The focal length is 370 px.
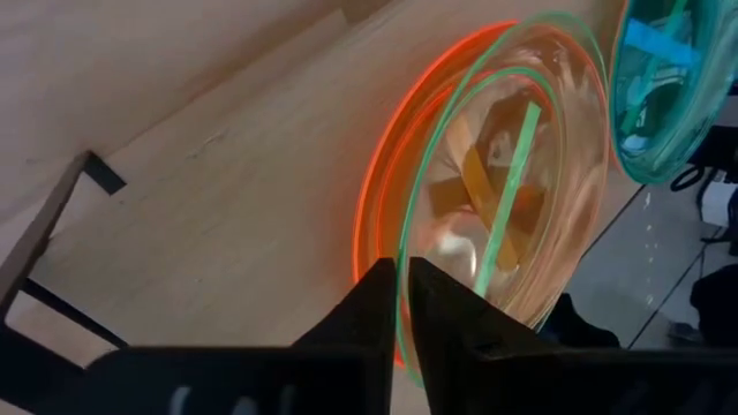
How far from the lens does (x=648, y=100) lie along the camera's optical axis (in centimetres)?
22.2

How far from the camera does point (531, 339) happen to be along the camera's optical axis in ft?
0.200

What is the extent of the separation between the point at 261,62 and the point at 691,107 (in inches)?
11.09

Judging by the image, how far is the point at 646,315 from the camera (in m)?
2.570

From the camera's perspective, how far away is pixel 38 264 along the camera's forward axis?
92mm

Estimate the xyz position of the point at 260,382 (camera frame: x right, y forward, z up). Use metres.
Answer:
(-0.010, 0.034, -0.016)

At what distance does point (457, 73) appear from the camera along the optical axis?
0.131 meters

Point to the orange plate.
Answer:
[386, 219]

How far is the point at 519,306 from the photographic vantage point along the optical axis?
18.7 cm

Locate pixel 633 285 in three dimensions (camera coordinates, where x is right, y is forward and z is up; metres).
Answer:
(1.624, 2.292, -0.460)

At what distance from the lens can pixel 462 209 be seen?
15.9cm

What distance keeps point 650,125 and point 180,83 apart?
288mm

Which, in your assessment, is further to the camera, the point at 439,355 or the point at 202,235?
the point at 202,235

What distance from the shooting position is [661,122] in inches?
9.21

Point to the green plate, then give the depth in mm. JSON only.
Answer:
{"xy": [506, 173], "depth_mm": 167}

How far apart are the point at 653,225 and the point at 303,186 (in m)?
2.656

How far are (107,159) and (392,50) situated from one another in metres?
0.185

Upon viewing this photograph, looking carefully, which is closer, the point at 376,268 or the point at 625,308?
the point at 376,268

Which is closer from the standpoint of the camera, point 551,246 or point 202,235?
point 202,235
